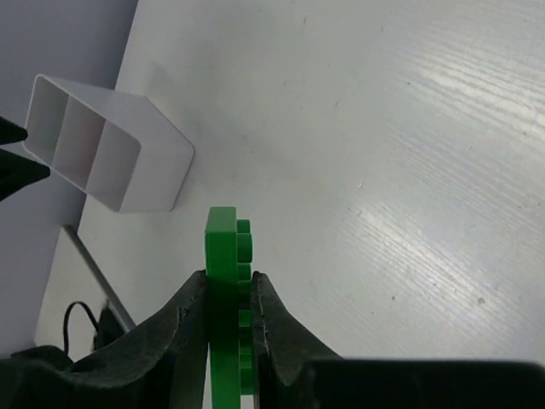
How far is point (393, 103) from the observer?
346mm

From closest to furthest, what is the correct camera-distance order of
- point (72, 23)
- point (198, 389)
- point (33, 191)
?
1. point (198, 389)
2. point (72, 23)
3. point (33, 191)

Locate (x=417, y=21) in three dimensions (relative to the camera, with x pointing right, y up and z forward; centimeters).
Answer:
(10.4, 13.2, 33.4)

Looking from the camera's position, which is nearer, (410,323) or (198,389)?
(198,389)

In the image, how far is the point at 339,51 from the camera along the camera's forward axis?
0.379m

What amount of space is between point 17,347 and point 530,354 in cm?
88.7

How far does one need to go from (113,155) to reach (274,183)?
7.76 inches

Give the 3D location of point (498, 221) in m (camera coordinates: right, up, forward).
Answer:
(0.145, -0.011, 0.295)

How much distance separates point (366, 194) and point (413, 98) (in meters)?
0.079

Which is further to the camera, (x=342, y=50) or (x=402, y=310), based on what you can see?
(x=342, y=50)

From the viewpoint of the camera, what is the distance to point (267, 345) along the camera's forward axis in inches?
3.27

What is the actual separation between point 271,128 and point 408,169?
14.5 centimetres

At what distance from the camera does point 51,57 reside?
1.988 ft

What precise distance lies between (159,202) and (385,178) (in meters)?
0.279

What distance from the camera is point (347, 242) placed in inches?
14.64

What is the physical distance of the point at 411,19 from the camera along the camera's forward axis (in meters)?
0.337

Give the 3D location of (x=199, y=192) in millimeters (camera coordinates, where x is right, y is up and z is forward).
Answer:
(-83, 13, 507)

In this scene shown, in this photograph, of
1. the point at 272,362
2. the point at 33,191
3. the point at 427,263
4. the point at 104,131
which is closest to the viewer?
the point at 272,362

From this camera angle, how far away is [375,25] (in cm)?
35.7

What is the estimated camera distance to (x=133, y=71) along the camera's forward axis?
1.984 feet

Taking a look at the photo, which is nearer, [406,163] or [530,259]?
[530,259]

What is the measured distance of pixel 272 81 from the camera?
0.431m

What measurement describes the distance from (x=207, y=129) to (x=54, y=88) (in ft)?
0.620
